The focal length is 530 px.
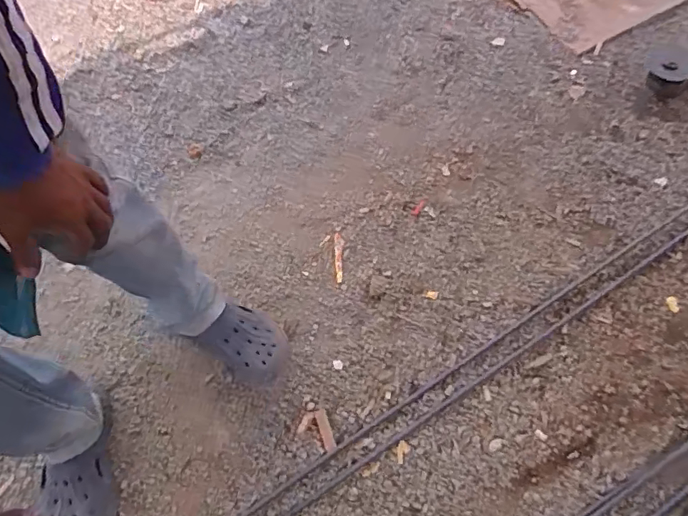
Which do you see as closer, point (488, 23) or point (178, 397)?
point (178, 397)

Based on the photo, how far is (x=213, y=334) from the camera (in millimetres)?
907

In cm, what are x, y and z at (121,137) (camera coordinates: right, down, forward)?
(-53.8, -29.2, 127.0)

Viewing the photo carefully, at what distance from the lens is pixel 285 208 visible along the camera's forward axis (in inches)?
44.75

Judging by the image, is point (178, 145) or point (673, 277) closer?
point (673, 277)

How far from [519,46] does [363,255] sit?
2.362ft

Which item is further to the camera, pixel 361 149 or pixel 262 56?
pixel 262 56

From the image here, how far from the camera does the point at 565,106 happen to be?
1.240 metres

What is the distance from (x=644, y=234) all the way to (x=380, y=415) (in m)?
0.637

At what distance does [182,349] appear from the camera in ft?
3.248

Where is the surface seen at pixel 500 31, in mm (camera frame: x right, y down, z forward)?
(406, -587, 1372)

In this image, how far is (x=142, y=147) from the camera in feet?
4.051

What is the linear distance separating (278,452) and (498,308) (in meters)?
0.475

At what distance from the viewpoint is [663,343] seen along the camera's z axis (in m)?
0.943

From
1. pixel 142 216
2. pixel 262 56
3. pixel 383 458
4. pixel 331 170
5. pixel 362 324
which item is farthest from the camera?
pixel 262 56

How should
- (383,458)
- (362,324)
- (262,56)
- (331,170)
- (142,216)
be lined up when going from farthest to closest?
(262,56)
(331,170)
(362,324)
(383,458)
(142,216)

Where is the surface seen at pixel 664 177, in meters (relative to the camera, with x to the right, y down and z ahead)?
(0.675, -0.170, 1.119)

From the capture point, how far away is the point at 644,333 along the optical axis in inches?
37.65

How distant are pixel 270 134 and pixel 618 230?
2.556 feet

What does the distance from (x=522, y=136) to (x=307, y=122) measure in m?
0.494

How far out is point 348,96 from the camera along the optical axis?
1.290 meters

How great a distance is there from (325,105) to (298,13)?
0.374 meters

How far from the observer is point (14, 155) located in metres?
0.447
